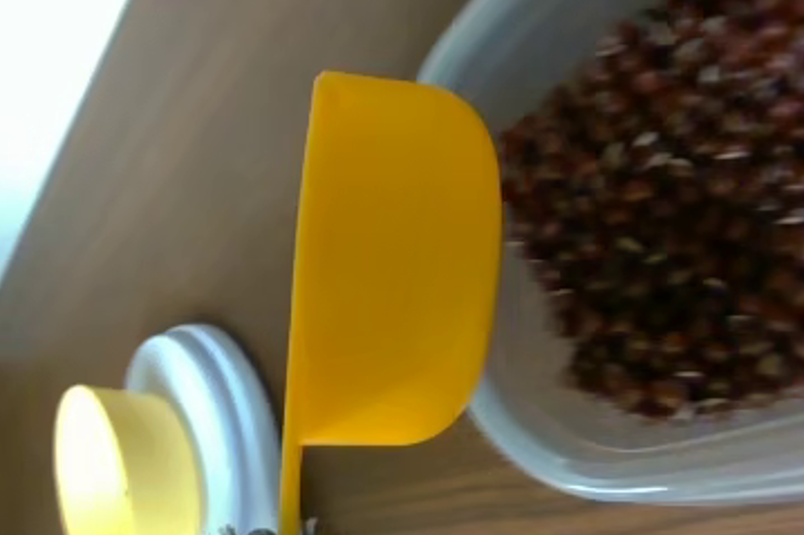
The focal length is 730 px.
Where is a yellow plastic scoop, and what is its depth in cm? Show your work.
Pixel: (402, 211)
Edge pixels: (291, 312), (492, 325)
Span in the image = √((492 - 291)² + (325 - 312)²) = 201 px
Physical span ≈ 3.1 cm
Distance = focal length × physical span / span in the image = 730 × 3.1 / 201 = 11.3 cm
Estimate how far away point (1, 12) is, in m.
0.520
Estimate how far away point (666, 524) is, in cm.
21.4
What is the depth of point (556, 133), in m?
0.184
